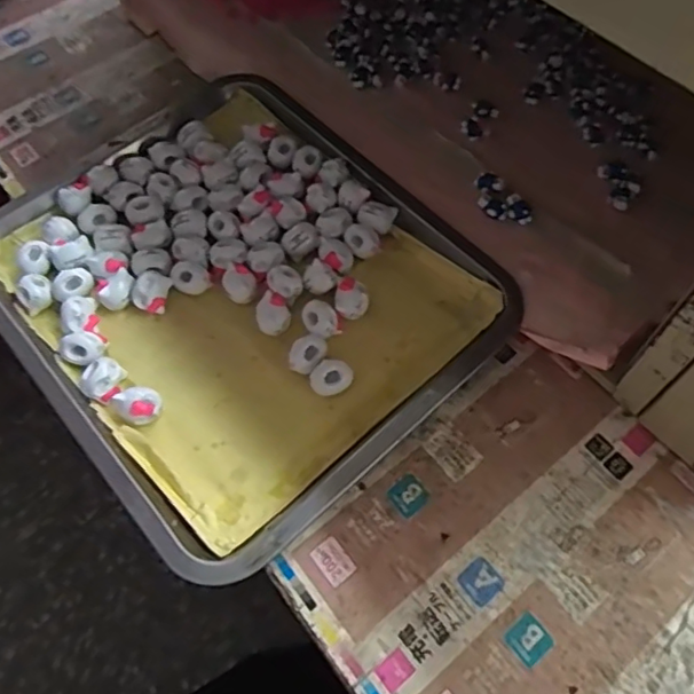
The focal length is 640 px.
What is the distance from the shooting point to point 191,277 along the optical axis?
1.415 feet

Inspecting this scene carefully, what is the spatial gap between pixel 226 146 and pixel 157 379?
0.622 feet

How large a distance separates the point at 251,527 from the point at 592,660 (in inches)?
7.56

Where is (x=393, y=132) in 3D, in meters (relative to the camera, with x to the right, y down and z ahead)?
(0.035, -0.164, 0.478)

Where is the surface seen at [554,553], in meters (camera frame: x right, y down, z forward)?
(0.114, 0.113, 0.350)

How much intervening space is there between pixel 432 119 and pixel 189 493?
31.9 centimetres

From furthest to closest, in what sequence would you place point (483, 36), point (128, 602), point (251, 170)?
point (128, 602)
point (483, 36)
point (251, 170)

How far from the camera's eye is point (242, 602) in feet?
3.350

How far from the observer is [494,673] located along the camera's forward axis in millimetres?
328

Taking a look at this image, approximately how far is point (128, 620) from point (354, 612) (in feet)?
2.683

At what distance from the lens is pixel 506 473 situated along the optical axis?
37.2cm

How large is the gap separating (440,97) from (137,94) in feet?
0.852

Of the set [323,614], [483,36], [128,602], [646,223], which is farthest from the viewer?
[128,602]

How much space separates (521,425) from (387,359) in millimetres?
92

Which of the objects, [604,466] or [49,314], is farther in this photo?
[49,314]

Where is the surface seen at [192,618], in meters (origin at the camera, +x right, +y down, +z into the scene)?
(-0.236, 0.418, 1.020)

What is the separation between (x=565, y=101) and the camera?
0.475 meters

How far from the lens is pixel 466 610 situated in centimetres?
34.1

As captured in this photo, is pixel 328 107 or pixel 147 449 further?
pixel 328 107

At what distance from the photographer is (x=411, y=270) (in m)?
0.433

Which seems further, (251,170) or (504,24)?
(504,24)

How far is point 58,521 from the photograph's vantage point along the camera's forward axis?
3.680 feet

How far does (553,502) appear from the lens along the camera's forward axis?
1.188 ft
